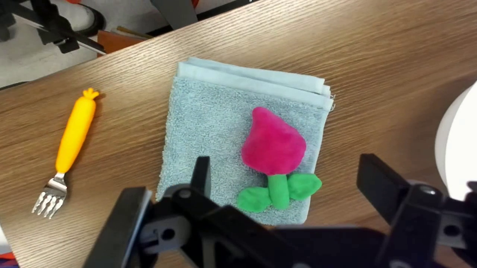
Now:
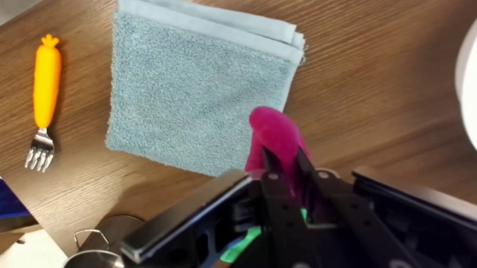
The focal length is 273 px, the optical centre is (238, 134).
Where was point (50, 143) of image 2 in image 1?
[64, 188]
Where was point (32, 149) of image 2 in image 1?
[43, 194]
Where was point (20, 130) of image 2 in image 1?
[35, 173]
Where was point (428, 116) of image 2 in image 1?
hidden
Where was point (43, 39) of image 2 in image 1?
[84, 92]
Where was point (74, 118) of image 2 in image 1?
[93, 165]
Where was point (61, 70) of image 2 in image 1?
[92, 120]
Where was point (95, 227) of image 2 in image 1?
out of view
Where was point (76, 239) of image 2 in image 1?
out of view
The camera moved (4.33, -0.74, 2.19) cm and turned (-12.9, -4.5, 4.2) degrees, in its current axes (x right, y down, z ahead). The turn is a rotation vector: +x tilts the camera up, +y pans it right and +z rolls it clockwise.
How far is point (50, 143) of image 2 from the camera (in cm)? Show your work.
Same point in image 1: (64, 188)
Lens distortion: small
With the camera's turn undone = (64, 188) rotated by (12.9, 4.5, -4.2) degrees = (98, 136)
Shift in x = 98 − 50 = 48 px
Pixels from centre = 98 − 238 = -140 px
Depth = (focal length × move right − pixels from centre × move ahead) / shift = (273 × 4.33 − (-140) × 2.19) / 48 = (1182.09 − (-306.6)) / 48 = 1488.69 / 48 = 31.0 cm
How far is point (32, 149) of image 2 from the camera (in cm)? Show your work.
Same point in image 1: (43, 194)
Lens distortion: small
With the camera's turn undone = (43, 194) rotated by (12.9, 4.5, -4.2) degrees = (81, 142)
Shift in x = 81 − 32 = 49 px
Pixels from centre = 81 − 238 = -157 px
Depth = (focal length × move right − pixels from centre × move ahead) / shift = (273 × 4.33 − (-157) × 2.19) / 49 = (1182.09 − (-343.83)) / 49 = 1525.92 / 49 = 31.1 cm
